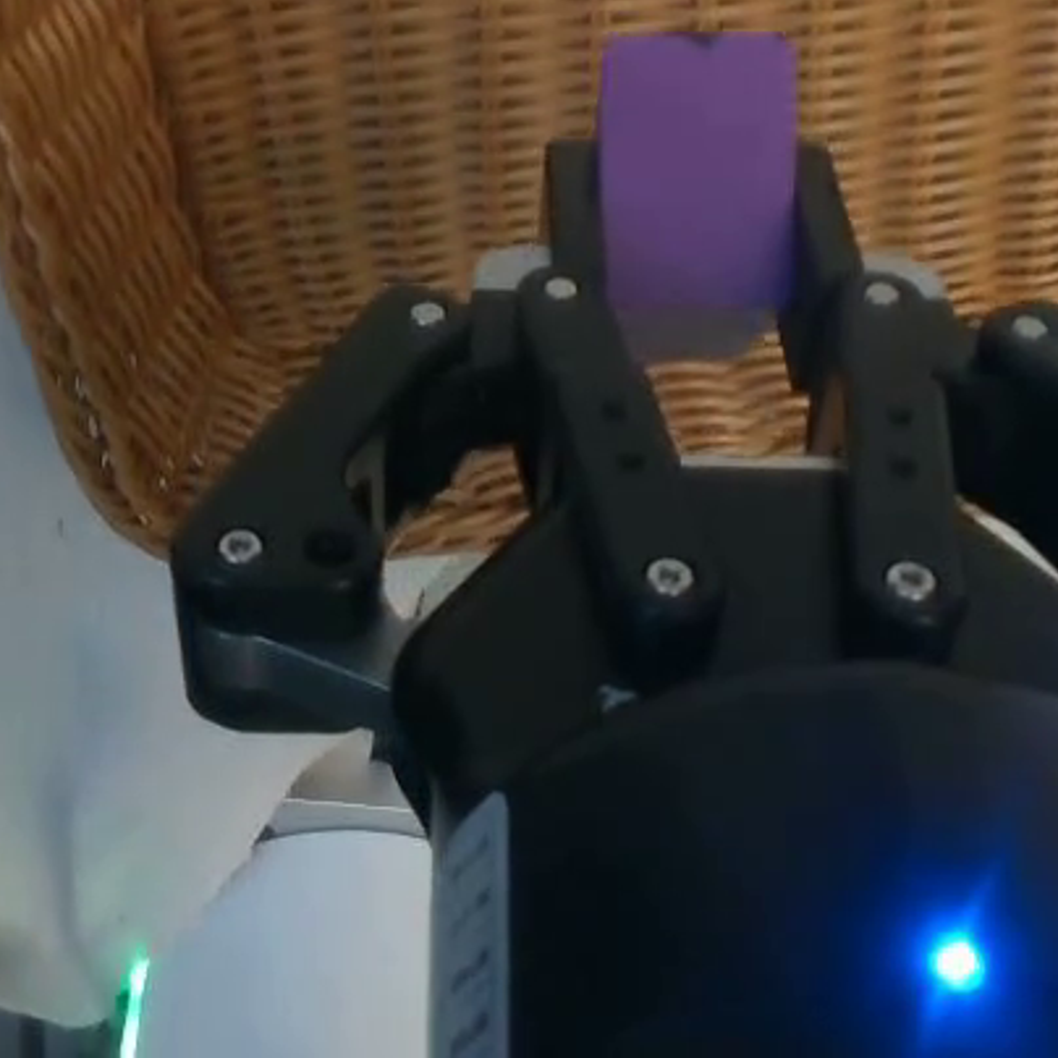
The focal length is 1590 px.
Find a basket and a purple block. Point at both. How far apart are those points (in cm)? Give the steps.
Basket: pixel (268, 48), depth ≈ 36.6 cm
Purple block: pixel (697, 121), depth ≈ 20.5 cm
Offset in the image plane ≈ 9.0 cm
Depth offset = 36.6 - 20.5 = 16.1 cm
Distance = √(offset in the image plane² + depth offset²) = √(9.0² + 16.1²) = 18.4 cm
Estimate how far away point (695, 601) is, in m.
0.13
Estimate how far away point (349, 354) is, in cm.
17.8
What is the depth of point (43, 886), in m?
0.56
